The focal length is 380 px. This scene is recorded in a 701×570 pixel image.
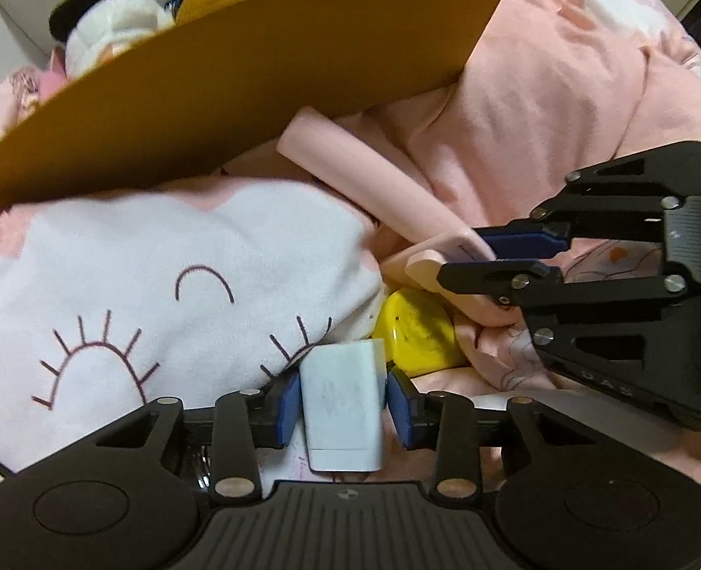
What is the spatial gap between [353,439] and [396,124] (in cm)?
19.7

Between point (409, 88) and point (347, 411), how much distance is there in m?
0.197

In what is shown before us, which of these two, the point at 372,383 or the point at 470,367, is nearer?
the point at 372,383

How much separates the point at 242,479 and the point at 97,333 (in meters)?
0.087

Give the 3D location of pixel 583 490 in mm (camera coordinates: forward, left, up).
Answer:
(52, -43, -37)

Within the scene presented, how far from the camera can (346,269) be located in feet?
0.573

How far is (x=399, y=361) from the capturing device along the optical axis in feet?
0.626

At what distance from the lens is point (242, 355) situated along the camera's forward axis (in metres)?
0.129

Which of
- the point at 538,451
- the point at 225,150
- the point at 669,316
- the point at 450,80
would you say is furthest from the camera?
the point at 450,80

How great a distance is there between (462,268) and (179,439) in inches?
5.38

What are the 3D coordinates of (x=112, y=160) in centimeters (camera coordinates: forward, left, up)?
(14.8, 11.4, 6.0)

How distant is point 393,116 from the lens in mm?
236

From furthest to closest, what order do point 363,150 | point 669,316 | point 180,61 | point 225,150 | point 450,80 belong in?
1. point 450,80
2. point 225,150
3. point 363,150
4. point 180,61
5. point 669,316

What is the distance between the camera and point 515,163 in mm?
223

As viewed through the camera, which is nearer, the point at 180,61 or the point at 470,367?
the point at 180,61

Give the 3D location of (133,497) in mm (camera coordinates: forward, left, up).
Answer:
(50, 38, -37)

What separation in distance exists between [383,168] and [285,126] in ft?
0.231

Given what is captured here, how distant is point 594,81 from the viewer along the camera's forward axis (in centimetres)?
18.0

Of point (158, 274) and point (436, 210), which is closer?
point (158, 274)

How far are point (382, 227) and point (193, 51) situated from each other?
0.127 metres

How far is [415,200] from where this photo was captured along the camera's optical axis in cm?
18.2

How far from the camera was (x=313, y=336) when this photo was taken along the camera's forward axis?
157mm

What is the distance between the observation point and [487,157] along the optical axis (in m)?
0.230
